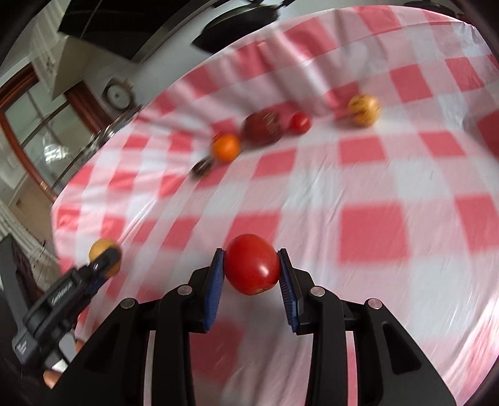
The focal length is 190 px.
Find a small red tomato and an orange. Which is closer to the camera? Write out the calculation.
Small red tomato: at (300, 124), depth ≈ 25.6 cm
Orange: at (226, 146), depth ≈ 29.0 cm
Compare the depths: 25.6 < 29.0
Closer to the camera: small red tomato
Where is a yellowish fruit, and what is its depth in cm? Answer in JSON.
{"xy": [364, 107], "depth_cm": 18.6}
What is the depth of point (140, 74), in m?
0.796
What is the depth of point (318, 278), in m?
0.125
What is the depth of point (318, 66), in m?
0.206
